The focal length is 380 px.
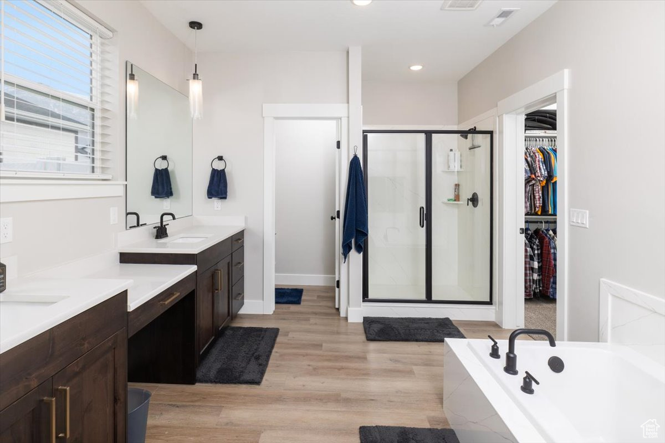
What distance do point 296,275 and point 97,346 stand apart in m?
3.85

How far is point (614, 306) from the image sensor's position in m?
2.15

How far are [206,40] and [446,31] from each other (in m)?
2.13

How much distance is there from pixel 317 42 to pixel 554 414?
331cm

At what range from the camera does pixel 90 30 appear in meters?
2.27

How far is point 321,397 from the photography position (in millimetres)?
2334

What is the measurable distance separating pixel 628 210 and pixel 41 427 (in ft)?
8.83

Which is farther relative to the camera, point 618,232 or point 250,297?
point 250,297

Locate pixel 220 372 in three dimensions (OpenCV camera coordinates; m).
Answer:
(-0.77, 1.04, 2.61)

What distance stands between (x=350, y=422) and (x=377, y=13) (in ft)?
9.32

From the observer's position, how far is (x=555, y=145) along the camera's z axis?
185 inches

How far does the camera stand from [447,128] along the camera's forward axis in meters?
4.66

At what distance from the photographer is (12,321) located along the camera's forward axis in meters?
1.15

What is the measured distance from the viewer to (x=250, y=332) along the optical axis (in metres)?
3.37

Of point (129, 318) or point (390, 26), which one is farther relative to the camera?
point (390, 26)

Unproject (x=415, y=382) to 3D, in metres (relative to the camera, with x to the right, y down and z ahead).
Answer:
(0.55, 1.07, 2.52)

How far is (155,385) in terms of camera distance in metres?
2.48

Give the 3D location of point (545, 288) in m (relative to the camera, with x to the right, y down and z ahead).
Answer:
(2.43, 0.77, 4.37)

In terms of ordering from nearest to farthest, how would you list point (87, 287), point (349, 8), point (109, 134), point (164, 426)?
point (87, 287) → point (164, 426) → point (109, 134) → point (349, 8)

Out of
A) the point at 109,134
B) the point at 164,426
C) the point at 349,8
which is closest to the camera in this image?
the point at 164,426

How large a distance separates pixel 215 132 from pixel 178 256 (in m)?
1.74

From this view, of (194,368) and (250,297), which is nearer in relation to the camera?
(194,368)

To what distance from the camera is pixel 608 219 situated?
7.21 feet
